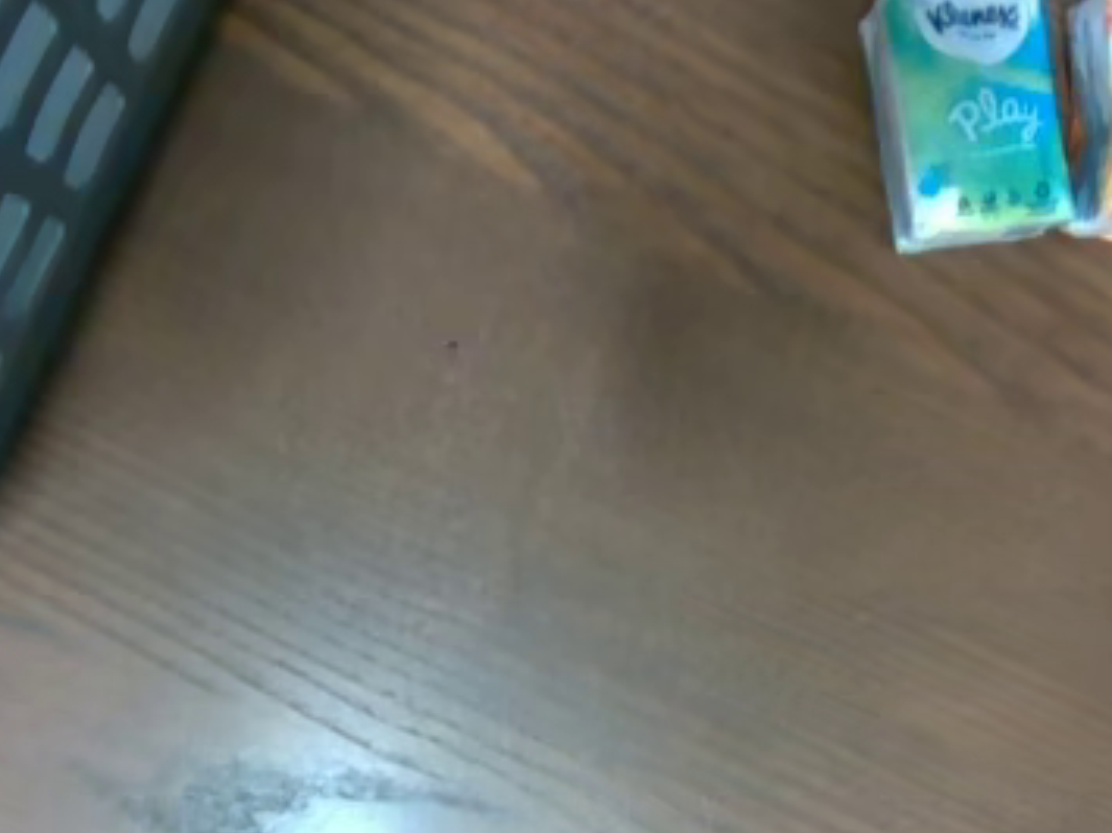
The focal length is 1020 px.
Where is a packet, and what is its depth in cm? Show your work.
Pixel: (969, 120)
Endpoints: (878, 126), (1058, 101)
Size in the image = √((1058 - 878)² + (126 - 101)²) = 182 px
Actual size ≈ 5.4 cm
Distance from the camera = focal length × actual size / size in the image = 1020 × 5.4 / 182 = 30.3 cm
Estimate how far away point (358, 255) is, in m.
0.311
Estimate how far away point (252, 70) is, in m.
0.305
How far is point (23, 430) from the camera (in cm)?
30.1
